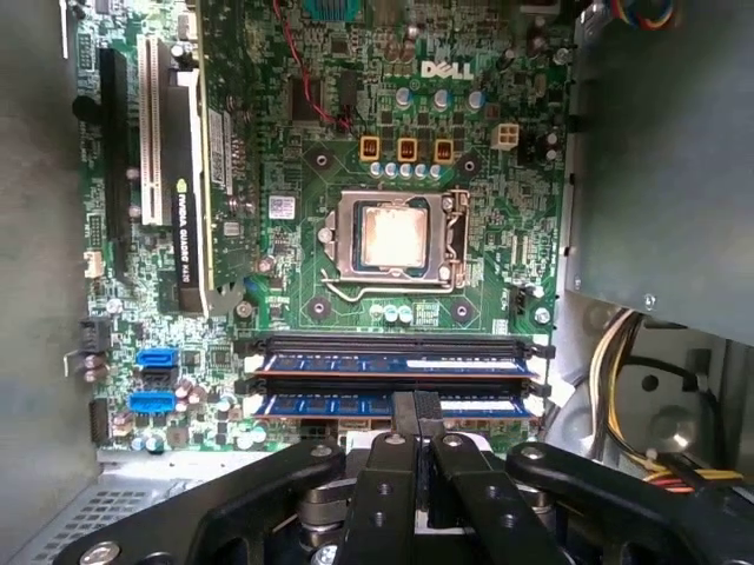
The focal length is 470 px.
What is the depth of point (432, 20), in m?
0.228
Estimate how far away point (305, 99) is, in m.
0.230
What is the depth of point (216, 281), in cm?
17.2
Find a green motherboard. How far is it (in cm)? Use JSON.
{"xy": [368, 181], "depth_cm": 23.6}
